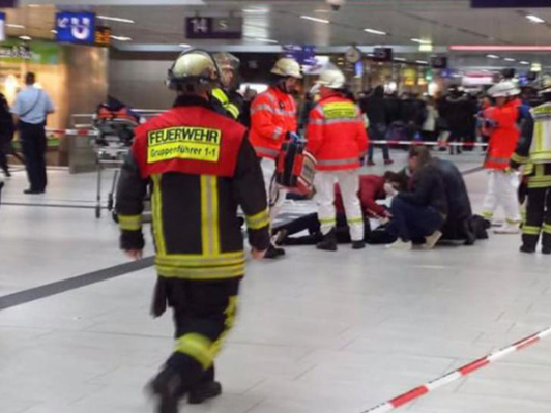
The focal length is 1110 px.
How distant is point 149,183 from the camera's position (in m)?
4.82

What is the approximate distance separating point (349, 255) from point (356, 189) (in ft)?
2.38

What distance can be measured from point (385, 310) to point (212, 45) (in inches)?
1061

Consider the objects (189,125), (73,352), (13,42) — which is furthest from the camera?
(13,42)

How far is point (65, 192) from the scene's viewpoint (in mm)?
16659

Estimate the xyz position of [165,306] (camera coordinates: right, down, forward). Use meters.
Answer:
(-0.48, 0.43, 4.81)

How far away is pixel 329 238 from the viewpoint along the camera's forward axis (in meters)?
10.7

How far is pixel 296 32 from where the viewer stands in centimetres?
2884

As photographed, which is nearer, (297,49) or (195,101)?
(195,101)

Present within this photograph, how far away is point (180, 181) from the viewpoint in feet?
15.3

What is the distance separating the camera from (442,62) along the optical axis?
3551 centimetres

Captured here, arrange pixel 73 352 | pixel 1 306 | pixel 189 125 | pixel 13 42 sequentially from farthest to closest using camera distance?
pixel 13 42 > pixel 1 306 > pixel 73 352 > pixel 189 125

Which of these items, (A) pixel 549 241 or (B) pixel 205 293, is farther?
(A) pixel 549 241

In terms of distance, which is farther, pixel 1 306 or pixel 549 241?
pixel 549 241

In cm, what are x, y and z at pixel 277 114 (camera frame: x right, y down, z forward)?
(1, -82, 992)

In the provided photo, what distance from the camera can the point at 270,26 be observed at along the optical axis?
86.9 feet

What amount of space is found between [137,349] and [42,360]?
567 mm

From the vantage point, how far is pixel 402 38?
101ft

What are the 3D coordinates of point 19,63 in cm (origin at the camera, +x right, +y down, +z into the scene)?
(-605, -337, 2633)

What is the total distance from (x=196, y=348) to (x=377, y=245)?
22.0 ft

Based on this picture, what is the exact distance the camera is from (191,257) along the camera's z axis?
4654 mm

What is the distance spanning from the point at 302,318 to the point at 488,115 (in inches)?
238

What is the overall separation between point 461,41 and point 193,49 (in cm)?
2738
